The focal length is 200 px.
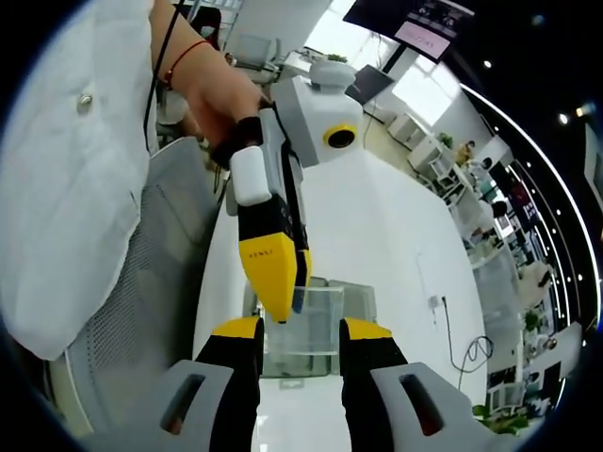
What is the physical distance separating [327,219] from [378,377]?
428mm

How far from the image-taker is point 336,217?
1.615 ft

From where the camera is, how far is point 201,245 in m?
0.319

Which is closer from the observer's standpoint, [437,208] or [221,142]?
[221,142]

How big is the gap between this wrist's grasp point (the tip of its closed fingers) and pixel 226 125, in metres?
0.172

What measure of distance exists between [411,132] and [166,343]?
5.240 meters

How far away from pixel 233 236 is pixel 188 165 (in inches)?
5.90

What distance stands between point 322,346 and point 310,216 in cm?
35.4

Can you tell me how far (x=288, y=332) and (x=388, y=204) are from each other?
0.632 m

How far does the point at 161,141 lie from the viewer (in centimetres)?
120.8

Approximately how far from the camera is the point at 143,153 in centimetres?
14.8

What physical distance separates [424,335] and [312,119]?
566 millimetres

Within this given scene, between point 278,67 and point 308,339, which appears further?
point 278,67

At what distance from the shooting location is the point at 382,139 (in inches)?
140.71

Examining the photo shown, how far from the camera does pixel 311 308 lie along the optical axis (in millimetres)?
122

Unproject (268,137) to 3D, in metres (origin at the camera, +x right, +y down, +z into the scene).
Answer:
(-0.021, -0.059, 0.116)

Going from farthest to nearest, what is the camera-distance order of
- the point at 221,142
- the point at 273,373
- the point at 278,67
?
the point at 278,67 → the point at 273,373 → the point at 221,142

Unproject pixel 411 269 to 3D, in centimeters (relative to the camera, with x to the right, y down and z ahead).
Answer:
(32.2, 11.8, 52.0)

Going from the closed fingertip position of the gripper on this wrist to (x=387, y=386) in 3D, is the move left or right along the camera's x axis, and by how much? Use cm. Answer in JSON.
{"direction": "right", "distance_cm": 2.3}

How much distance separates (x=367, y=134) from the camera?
10.803 ft

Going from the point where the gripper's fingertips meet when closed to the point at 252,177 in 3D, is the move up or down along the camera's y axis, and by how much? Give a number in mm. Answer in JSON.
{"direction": "up", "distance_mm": 92}

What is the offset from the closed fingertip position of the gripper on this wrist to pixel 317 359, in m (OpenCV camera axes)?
(0.020, 0.149, 0.150)

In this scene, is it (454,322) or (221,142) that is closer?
(221,142)

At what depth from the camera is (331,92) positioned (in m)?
0.124

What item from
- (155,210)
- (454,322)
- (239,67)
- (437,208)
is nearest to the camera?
(155,210)

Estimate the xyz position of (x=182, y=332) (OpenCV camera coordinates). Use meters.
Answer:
(-0.173, 0.149, 0.222)

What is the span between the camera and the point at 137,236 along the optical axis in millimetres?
171
